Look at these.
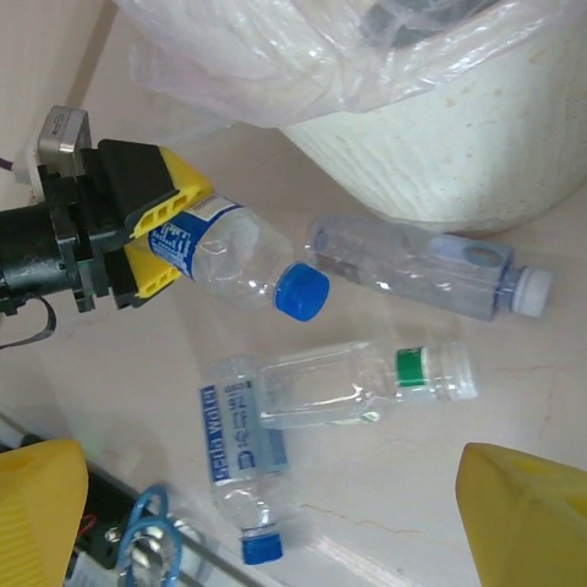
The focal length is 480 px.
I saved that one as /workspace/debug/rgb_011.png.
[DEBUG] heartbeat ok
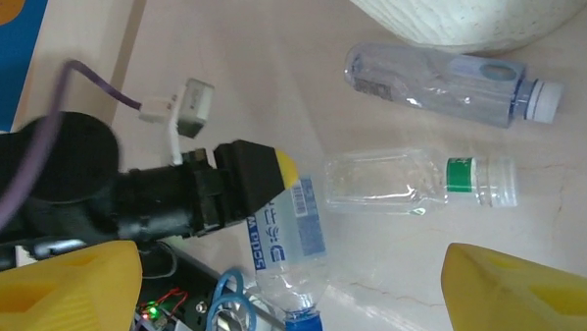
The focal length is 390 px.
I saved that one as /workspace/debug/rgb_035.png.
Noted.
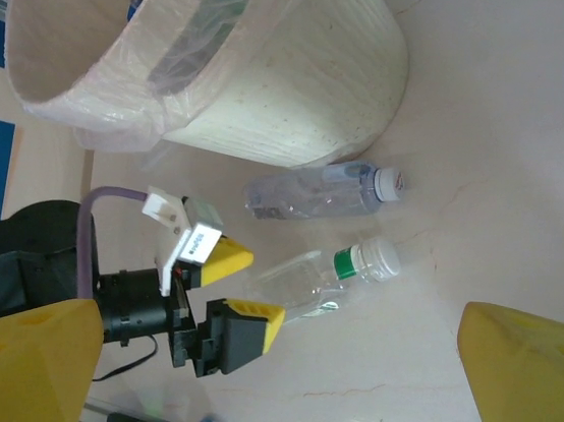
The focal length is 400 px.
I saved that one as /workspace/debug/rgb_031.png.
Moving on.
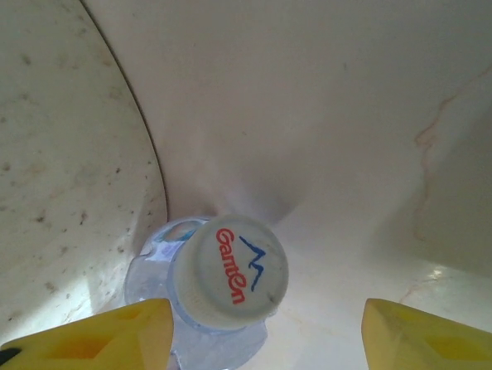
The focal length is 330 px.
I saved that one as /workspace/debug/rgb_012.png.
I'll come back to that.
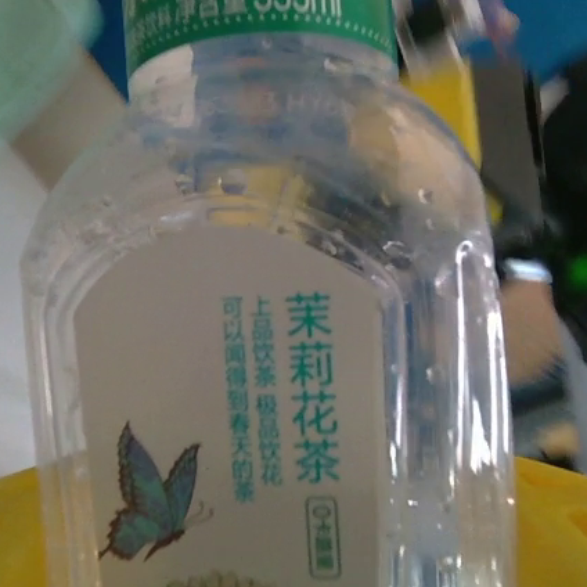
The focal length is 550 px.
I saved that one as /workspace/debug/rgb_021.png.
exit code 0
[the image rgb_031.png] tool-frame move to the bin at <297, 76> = Right 0.013 m / up 0.007 m / forward 0.225 m
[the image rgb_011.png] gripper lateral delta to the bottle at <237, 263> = Left 0.019 m
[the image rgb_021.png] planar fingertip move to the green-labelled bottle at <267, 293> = Left 0.003 m / up 0.047 m
